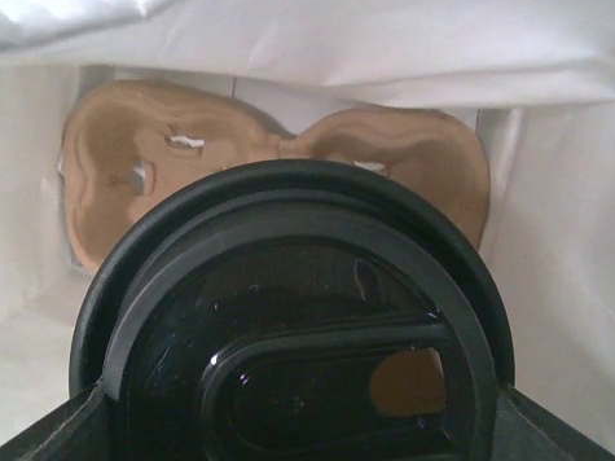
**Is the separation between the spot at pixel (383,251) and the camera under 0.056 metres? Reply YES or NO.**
NO.

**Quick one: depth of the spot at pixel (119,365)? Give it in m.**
0.086

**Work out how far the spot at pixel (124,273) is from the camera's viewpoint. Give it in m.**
0.096

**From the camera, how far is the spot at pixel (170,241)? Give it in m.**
0.094

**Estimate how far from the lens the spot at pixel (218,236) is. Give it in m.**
0.086

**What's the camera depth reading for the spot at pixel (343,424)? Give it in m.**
0.094

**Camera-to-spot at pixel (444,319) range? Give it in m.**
0.091

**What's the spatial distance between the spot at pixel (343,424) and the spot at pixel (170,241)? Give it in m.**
0.047

